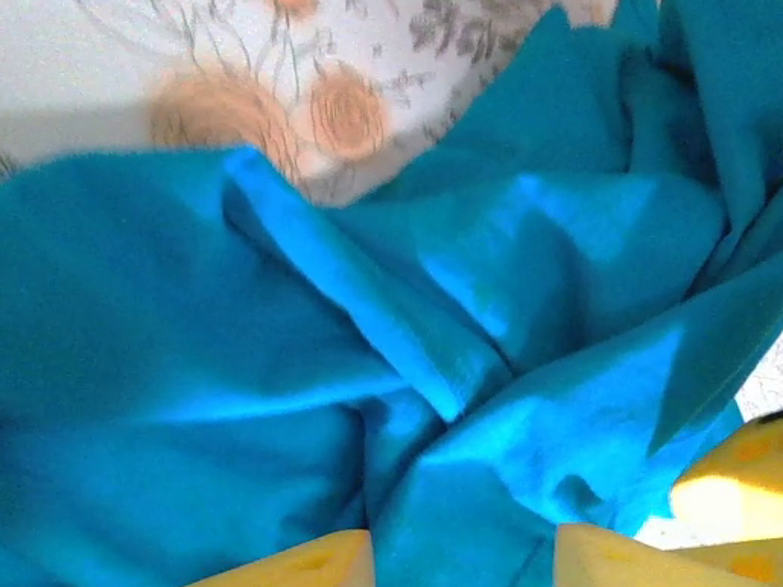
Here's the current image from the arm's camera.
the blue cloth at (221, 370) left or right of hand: Left.
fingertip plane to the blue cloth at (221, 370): 46 millimeters.
